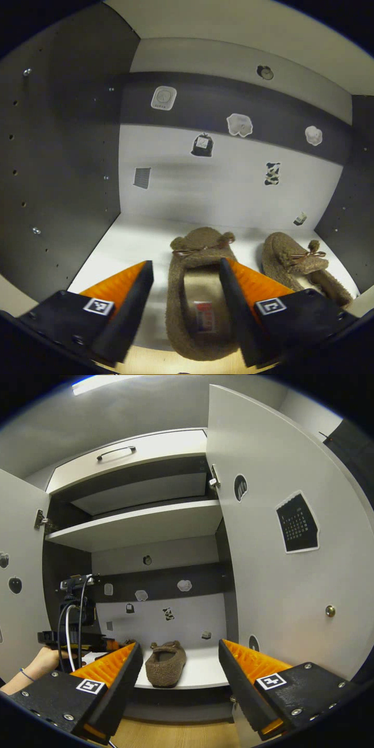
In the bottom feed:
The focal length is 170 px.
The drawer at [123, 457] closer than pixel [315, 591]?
no
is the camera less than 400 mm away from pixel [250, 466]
yes
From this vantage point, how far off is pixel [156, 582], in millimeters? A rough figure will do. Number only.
591
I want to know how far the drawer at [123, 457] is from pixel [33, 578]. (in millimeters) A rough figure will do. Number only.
459
